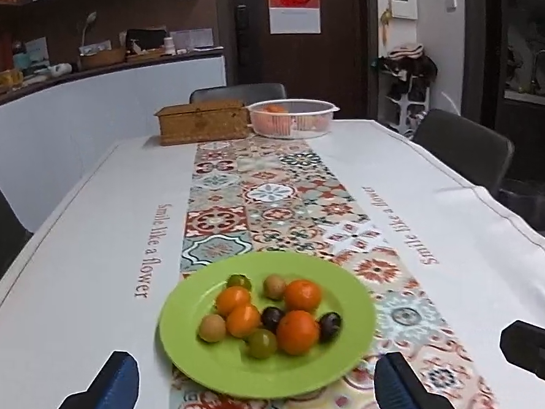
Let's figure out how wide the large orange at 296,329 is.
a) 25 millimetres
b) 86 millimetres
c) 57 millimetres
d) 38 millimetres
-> d
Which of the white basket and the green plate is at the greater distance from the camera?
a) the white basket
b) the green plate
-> a
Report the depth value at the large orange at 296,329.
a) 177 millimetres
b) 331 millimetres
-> b
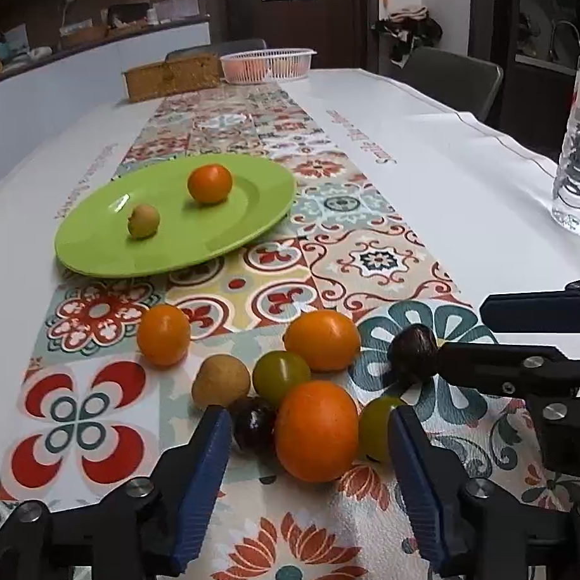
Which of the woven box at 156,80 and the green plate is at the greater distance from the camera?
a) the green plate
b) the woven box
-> b
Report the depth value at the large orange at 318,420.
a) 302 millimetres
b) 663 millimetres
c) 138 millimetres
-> c
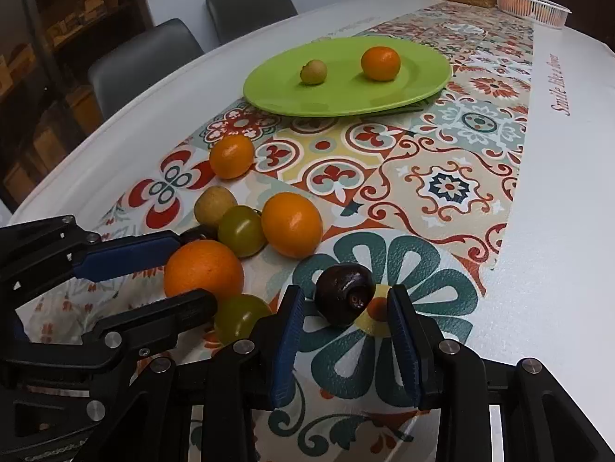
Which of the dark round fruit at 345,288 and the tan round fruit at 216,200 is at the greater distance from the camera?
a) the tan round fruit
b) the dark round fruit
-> a
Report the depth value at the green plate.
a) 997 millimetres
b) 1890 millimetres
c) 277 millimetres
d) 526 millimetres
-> c
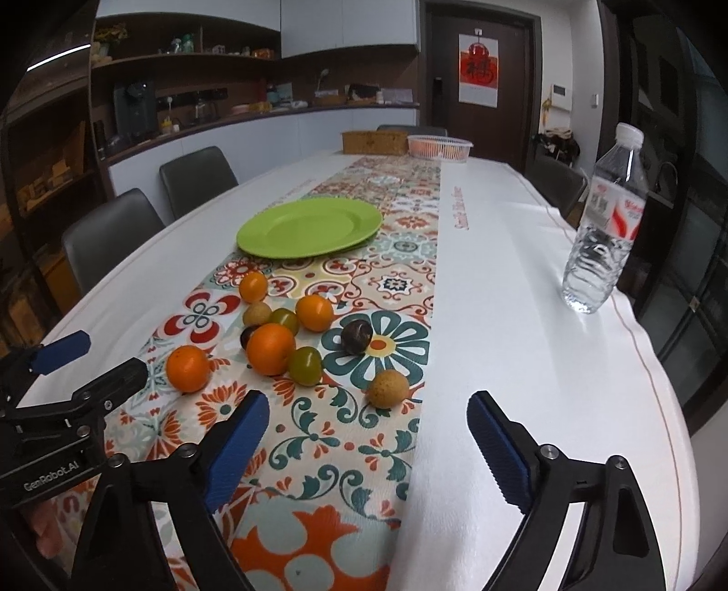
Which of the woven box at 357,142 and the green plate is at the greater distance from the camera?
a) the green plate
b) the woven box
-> b
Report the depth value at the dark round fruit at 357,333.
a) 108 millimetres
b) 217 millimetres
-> b
